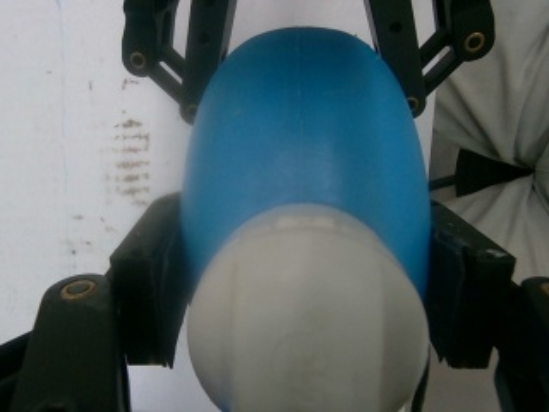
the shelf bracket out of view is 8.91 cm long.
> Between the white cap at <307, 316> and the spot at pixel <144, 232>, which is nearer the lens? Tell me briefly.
Going with the white cap at <307, 316>.
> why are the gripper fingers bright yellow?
they aren't yellow, the gripper fingers are black.
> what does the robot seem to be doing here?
it seems to be gripping or picking up an object.
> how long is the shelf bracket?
the shelf bracket is 8.91 cm long.
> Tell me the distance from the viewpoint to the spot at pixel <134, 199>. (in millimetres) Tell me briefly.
Somewhere near 310 millimeters.
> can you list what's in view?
a blue and white rounded object, black gripper fingers, a white surface with dark marks, grayish fabric
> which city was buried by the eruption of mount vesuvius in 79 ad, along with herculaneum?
pompeii was buried by that eruption.
